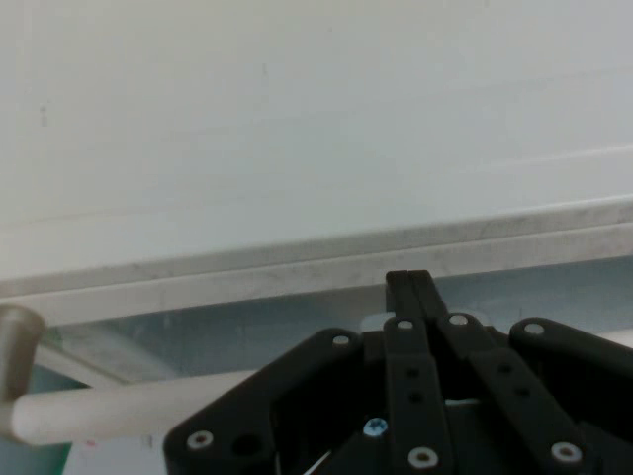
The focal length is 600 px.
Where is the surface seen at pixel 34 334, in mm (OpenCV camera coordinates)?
(-114, 40, 244)

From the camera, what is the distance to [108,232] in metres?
0.223

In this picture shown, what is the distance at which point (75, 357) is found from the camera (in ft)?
0.997

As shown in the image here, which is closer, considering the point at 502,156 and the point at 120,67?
the point at 502,156

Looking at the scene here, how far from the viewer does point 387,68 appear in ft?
0.788

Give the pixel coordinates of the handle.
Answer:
(109, 411)

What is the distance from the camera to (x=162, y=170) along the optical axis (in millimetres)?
231

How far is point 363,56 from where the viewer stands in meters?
0.244

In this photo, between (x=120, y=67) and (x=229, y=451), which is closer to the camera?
(x=229, y=451)

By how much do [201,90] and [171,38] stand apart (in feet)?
0.107

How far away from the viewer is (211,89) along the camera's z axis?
0.246 m

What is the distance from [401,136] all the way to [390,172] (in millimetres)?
16

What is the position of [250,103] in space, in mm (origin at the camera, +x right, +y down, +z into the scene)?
(-27, -54, 240)

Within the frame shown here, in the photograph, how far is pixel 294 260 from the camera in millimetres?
225

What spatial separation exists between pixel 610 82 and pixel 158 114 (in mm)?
175

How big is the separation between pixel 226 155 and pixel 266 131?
1.9cm

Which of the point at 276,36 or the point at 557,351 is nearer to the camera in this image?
the point at 557,351

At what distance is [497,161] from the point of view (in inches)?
8.56
